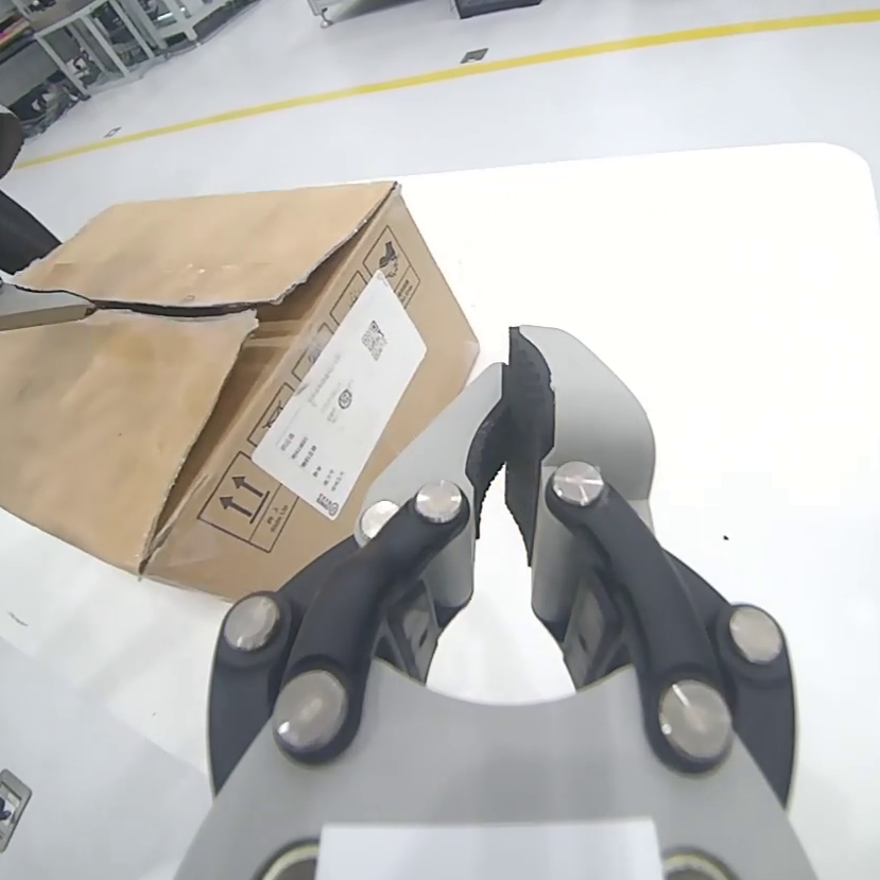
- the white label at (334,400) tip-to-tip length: 13 cm
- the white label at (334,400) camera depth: 28 cm
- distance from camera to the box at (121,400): 26 cm
